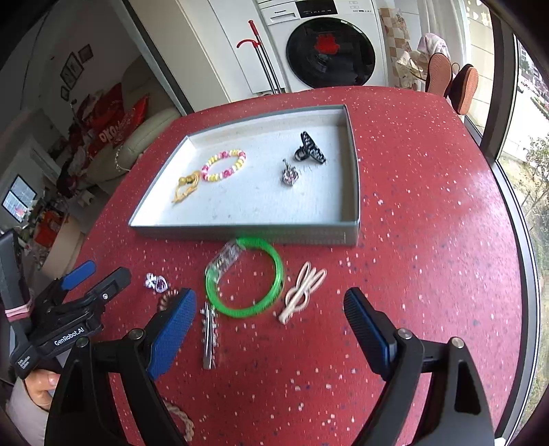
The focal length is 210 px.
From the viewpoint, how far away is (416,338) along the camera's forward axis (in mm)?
62

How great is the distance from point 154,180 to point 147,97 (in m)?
1.48

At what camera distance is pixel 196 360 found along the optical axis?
0.534 feet

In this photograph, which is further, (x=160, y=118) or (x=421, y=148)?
(x=160, y=118)

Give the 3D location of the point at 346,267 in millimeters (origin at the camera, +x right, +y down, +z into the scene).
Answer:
(66, 28, 170)

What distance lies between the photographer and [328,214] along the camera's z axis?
7.78 inches

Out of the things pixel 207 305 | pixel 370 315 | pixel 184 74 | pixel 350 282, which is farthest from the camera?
pixel 184 74

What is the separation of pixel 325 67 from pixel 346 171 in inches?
43.14

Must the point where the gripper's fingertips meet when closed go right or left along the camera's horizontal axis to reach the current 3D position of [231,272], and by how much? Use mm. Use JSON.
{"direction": "left", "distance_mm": 37}

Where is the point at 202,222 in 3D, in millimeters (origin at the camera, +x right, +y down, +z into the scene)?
(-80, -14, 249)

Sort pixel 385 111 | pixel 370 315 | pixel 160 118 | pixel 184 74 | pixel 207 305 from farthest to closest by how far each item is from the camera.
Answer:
pixel 160 118, pixel 184 74, pixel 385 111, pixel 207 305, pixel 370 315

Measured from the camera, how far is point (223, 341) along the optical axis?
16.7 centimetres

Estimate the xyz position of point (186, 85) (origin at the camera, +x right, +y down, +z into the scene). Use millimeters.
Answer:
(-461, -838, 906)

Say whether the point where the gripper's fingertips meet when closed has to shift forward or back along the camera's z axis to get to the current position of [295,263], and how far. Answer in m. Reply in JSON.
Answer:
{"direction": "forward", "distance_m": 0.058}

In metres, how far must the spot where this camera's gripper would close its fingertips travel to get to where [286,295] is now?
0.05

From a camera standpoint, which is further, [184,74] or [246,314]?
[184,74]

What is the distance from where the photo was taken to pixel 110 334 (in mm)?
209

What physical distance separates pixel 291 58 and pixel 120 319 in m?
1.33

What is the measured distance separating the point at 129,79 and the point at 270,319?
6.857 ft

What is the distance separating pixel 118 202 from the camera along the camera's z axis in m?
0.40

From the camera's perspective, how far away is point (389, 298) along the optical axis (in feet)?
0.47

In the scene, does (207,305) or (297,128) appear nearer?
(207,305)

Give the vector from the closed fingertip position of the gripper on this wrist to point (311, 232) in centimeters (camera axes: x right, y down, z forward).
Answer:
(3.4, -3.8, 4.2)

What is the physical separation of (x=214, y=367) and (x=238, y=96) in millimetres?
1311

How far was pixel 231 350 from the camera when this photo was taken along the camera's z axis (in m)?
0.16

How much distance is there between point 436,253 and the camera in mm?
144
